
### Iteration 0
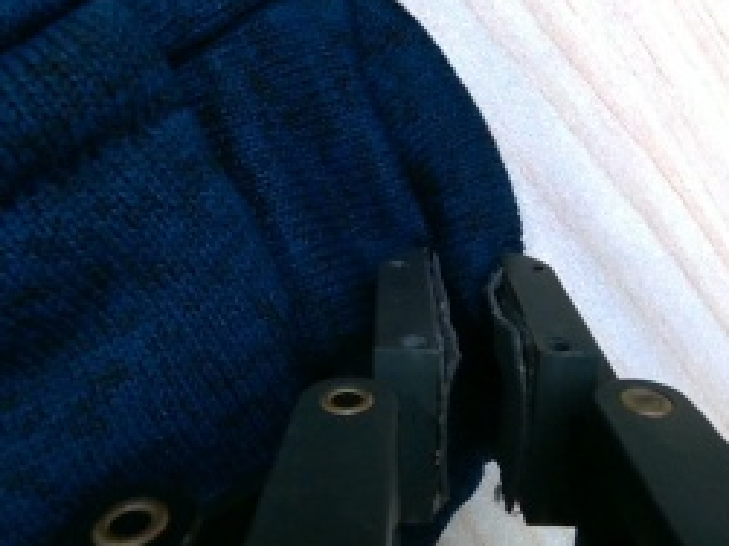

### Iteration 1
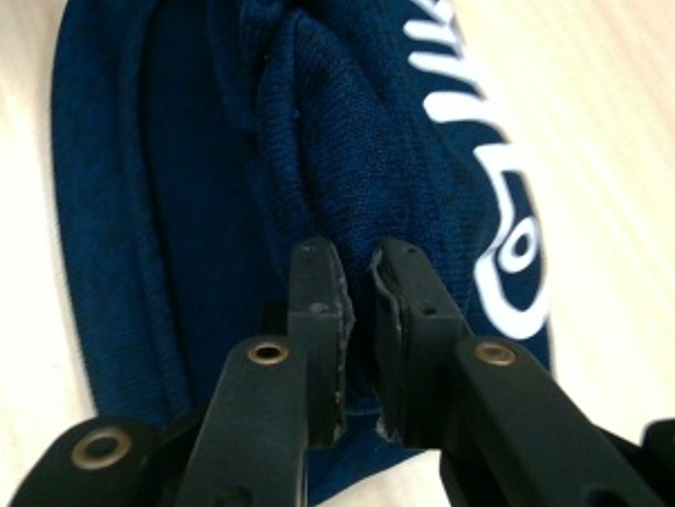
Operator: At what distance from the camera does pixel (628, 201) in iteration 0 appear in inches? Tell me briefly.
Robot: Roughly 5.0 inches from the viewpoint.
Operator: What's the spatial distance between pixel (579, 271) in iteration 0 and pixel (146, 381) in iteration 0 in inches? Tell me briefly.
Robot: About 3.3 inches, straight-line.
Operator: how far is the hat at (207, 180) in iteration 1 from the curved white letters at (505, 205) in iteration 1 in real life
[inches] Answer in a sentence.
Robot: My estimate is 4.0 inches.
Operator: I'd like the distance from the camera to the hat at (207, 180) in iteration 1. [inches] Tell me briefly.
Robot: Somewhere near 6.9 inches.
